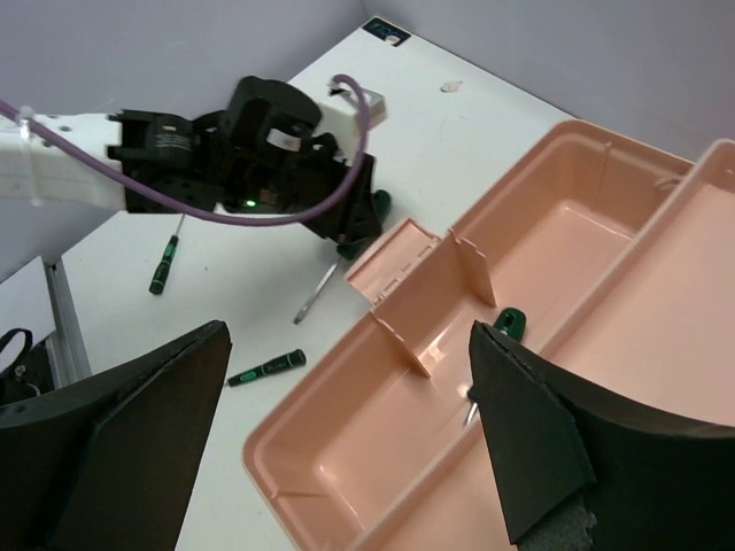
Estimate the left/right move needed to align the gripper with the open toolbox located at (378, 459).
For the open toolbox located at (378, 459): 0.016 m to the right.
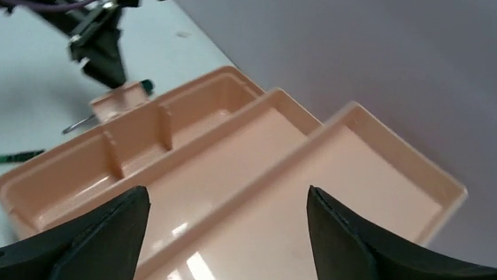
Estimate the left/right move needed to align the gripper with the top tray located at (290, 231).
For the top tray located at (290, 231): 0.058 m to the right.
